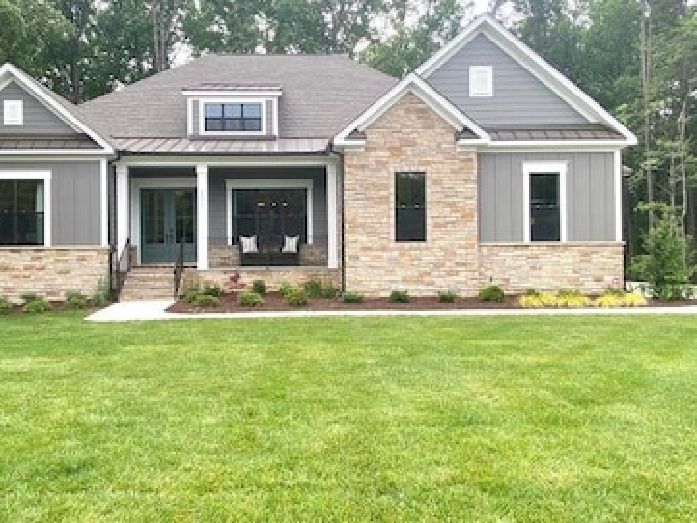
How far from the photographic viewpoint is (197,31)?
94.9 ft

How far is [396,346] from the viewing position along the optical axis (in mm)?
8064

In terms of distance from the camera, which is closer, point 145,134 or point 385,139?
point 385,139

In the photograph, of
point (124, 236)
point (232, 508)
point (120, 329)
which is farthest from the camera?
point (124, 236)

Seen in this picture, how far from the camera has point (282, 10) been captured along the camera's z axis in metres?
29.4

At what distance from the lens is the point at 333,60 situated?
20012mm

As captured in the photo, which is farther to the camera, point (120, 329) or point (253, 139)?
point (253, 139)

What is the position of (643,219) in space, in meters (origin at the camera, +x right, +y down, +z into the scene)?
(13.57, -2.10, 29.46)

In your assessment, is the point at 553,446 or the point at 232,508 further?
the point at 553,446

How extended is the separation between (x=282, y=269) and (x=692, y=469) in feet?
36.9

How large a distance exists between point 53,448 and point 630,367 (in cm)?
578

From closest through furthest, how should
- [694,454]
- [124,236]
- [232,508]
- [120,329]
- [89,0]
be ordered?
[232,508]
[694,454]
[120,329]
[124,236]
[89,0]

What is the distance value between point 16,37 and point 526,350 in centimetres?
2207

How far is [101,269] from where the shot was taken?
43.3ft

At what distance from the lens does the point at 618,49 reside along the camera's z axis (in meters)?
29.0

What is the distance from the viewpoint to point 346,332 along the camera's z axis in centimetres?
911

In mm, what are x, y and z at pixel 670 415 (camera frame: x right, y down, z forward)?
(2489, 1186, 5111)

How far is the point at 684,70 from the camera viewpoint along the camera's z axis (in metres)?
25.3

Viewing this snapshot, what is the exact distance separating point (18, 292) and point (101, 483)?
11195mm

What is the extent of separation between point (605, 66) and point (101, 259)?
25997 mm

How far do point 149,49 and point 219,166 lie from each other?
16.4 metres

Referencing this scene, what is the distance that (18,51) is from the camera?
22.2 metres

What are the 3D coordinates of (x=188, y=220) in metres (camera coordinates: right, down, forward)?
(-4.53, -1.15, 16.28)
